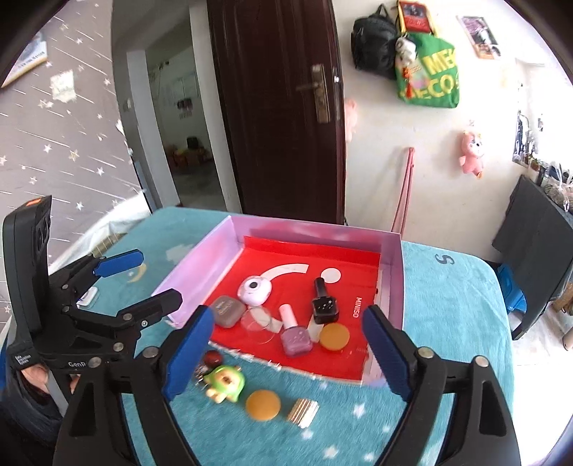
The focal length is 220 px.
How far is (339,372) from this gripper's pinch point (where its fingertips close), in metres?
0.153

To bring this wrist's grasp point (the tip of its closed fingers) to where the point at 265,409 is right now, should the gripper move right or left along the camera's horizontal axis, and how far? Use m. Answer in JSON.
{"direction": "left", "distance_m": 0.023}

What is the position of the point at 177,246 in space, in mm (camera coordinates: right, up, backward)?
(-255, 4, -466)

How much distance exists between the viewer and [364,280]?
0.323 meters

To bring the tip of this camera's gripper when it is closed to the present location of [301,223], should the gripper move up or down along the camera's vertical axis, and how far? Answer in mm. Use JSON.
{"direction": "up", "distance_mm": 77}

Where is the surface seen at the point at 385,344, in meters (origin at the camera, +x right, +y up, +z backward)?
(0.043, -0.042, -0.083)

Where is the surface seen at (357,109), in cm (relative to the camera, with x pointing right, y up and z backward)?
(36.7, 72.1, -93.4)

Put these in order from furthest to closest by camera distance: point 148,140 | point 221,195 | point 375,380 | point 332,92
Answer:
point 221,195, point 148,140, point 332,92, point 375,380

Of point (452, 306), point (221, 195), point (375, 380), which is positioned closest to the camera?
point (375, 380)

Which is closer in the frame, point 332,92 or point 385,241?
point 385,241

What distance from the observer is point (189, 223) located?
542 mm

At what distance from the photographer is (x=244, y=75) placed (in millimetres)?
872

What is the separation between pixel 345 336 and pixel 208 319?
0.615 ft

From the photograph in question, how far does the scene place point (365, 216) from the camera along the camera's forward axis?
1330 millimetres

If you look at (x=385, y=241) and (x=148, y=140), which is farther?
(x=148, y=140)

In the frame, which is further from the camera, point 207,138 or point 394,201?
point 207,138

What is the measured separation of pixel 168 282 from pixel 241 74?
1139 mm

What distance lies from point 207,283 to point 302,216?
0.926 m

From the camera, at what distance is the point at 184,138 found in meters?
3.815

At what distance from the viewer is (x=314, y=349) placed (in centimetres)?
25.1

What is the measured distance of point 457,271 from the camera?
1.016ft

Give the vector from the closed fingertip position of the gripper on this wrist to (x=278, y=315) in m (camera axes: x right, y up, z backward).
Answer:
(-0.013, -0.058, -0.170)

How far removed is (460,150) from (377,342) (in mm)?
1257

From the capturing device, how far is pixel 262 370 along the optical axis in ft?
0.777

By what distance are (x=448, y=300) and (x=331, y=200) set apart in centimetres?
81.5

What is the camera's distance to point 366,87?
83.0cm

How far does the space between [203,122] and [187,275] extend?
4189 millimetres
